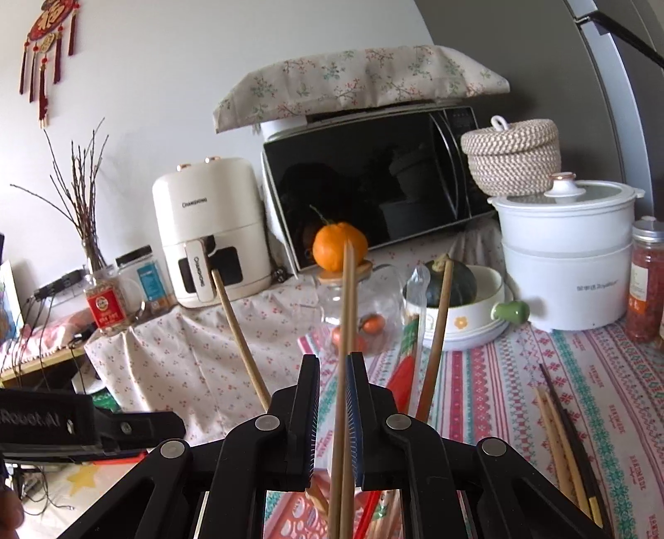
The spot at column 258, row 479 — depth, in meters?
0.060
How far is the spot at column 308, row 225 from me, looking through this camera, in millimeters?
547
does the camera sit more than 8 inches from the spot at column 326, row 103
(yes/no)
yes
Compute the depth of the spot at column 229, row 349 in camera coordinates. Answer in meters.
0.612
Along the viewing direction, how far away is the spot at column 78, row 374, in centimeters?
58.8
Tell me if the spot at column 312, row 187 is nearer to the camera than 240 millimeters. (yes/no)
no
